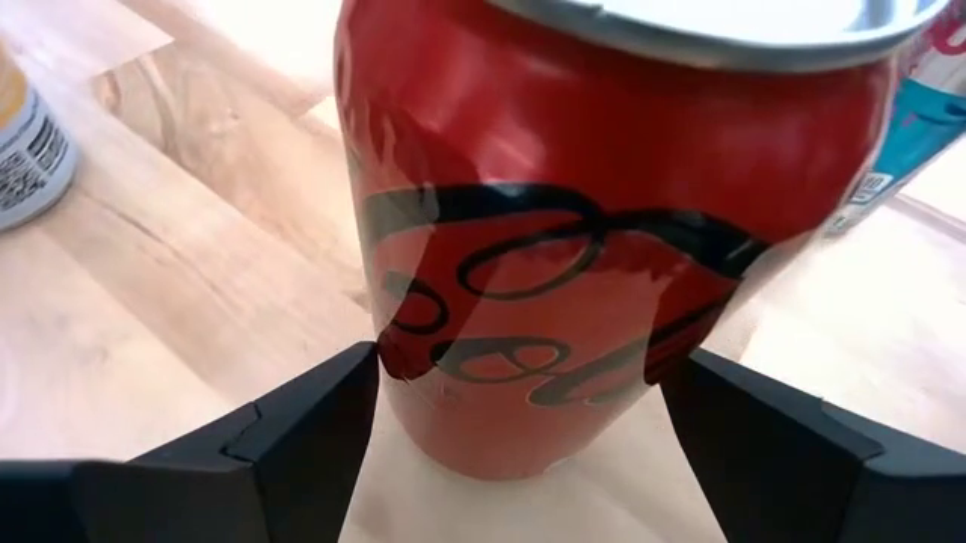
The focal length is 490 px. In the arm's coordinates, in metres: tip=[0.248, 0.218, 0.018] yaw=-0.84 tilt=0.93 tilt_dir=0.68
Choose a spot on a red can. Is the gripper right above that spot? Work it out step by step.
Red can: at (606, 227)
Where the gripper would land: (525, 357)
Offset right in the image ≈ -0.002 m
Offset up in the image ≈ -0.011 m (as if seen from straight overhead; perspective puts the point's pixel above the landing spot)
Image right, in the arm's axes = (cos(yaw), sin(yaw)) = (cos(-0.84), sin(-0.84)) = (0.667, -0.745)
Image up, in the arm's axes = (-sin(yaw), cos(yaw)) = (0.745, 0.667)
Move = offset right × image right + offset up × image up = -0.002 × (0.667, -0.745) + (-0.011) × (0.745, 0.667) = (-0.010, -0.006) m
Goal = tip + move = (0.248, 0.218) + (-0.010, -0.006) = (0.238, 0.212) m
Distance to move = √((-0.010)² + (-0.006)²) = 0.012 m
Lined up (within 0.02 m)? 0.012 < 0.02, so yes
